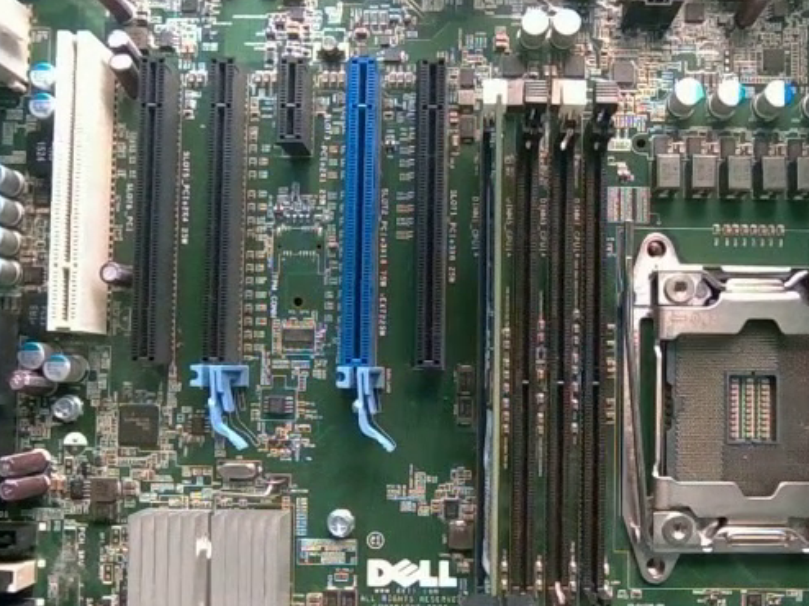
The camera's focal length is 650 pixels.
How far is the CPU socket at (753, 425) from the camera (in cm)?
19.2
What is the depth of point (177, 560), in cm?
18.4
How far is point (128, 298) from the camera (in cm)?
19.5
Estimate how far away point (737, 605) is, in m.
0.191
